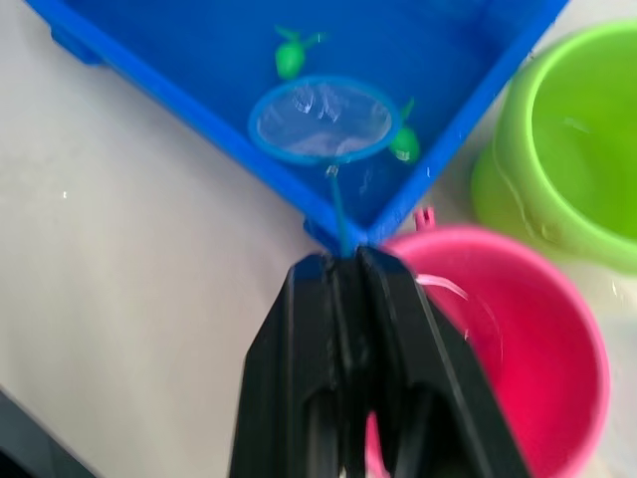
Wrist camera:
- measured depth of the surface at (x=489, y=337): 197 mm
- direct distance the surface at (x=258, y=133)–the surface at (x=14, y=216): 186 mm
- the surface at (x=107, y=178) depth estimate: 261 mm
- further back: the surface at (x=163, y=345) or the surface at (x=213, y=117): the surface at (x=163, y=345)
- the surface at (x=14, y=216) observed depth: 254 mm
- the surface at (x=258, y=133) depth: 191 mm
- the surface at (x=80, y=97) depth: 275 mm
